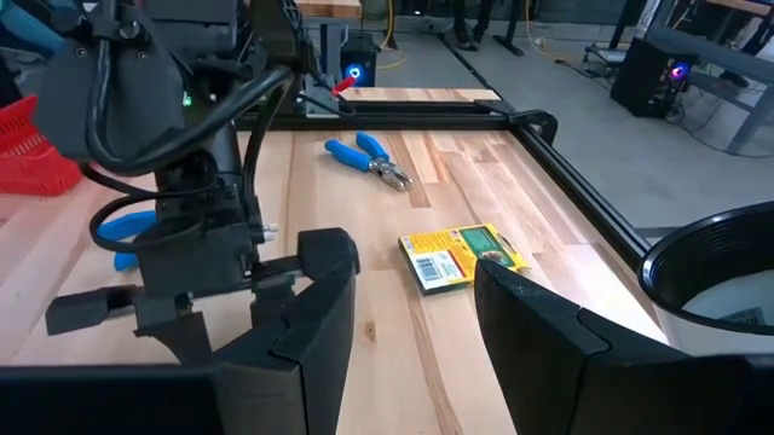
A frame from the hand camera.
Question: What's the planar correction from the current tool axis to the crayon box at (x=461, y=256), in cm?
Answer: 6.5 right, then 12.1 down

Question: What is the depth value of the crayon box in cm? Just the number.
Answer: 39.1

